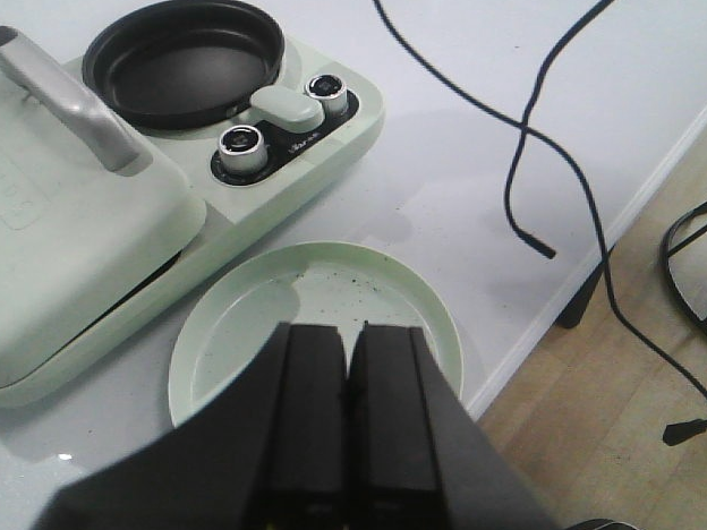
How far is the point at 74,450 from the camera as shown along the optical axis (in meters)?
0.348

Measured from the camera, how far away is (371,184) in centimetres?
47.1

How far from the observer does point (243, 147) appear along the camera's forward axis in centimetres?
38.6

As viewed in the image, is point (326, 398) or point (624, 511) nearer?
point (326, 398)

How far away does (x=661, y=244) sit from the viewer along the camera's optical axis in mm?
1383

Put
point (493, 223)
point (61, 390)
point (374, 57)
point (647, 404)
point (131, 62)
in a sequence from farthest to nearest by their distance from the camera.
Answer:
1. point (647, 404)
2. point (374, 57)
3. point (131, 62)
4. point (493, 223)
5. point (61, 390)

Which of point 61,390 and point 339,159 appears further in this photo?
point 339,159

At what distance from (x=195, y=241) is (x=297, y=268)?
0.265ft

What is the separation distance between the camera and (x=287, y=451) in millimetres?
78

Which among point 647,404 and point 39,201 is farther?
point 647,404

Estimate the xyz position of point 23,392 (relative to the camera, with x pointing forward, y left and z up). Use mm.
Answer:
(319, 186, -72)

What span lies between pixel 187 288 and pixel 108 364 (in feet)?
0.245

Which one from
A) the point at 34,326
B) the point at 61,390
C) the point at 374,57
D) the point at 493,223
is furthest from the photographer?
the point at 374,57

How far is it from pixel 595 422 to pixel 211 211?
101.5 cm

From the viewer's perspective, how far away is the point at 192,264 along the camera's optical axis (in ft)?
1.189

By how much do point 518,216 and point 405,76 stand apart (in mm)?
201

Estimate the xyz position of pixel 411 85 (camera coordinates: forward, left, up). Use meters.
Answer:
(0.543, -0.058, 0.178)

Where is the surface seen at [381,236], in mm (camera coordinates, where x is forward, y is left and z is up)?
(438, -22, 23)

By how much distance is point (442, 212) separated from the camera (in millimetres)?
451

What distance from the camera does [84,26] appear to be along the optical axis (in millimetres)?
621

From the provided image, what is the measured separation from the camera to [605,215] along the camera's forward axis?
0.444m

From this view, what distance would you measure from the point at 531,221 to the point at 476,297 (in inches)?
3.46

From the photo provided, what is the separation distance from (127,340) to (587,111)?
0.440m
